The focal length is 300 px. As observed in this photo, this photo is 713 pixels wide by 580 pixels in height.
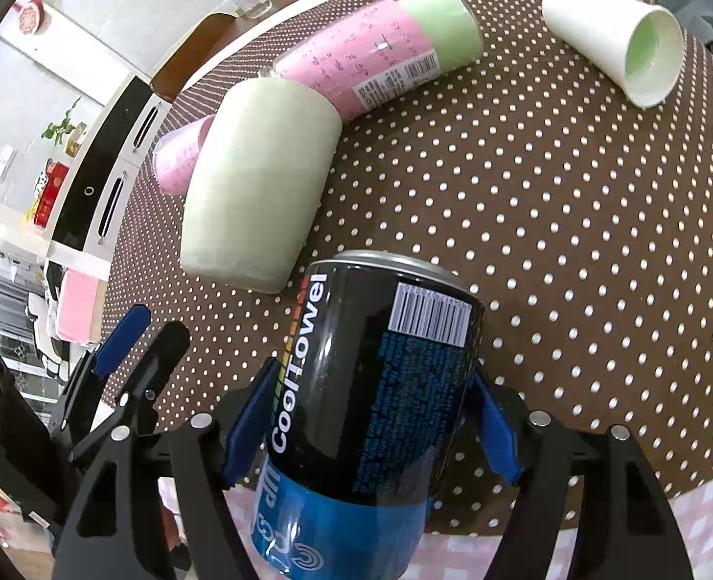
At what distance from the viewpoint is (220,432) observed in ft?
0.230

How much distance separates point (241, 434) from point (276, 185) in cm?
9.9

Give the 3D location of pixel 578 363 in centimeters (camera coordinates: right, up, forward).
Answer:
(9.0, -3.1, 9.7)

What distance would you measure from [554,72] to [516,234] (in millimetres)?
130

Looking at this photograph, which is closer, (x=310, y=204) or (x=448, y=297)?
(x=448, y=297)

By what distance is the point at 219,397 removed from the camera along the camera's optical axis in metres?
0.180

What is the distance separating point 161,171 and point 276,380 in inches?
9.09

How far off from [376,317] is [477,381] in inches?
1.80

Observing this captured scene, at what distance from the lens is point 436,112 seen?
0.159 m

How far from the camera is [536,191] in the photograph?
122mm

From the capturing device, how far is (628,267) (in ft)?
0.305

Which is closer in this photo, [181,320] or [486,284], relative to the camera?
[486,284]

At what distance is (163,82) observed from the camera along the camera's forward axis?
1.685 feet

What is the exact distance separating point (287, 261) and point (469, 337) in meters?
0.088

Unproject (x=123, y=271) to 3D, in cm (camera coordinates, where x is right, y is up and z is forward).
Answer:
(-32.0, 2.3, 32.4)

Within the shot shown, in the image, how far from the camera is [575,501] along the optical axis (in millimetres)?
78

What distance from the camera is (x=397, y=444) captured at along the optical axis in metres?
0.073

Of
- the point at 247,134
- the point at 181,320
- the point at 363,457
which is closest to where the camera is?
the point at 363,457

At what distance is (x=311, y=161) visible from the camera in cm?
13.1

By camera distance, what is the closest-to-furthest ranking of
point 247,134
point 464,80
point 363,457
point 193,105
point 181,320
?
point 363,457
point 247,134
point 464,80
point 181,320
point 193,105

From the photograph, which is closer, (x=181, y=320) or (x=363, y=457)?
(x=363, y=457)

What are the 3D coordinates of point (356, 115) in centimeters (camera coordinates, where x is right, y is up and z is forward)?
(-0.1, 10.4, 16.0)
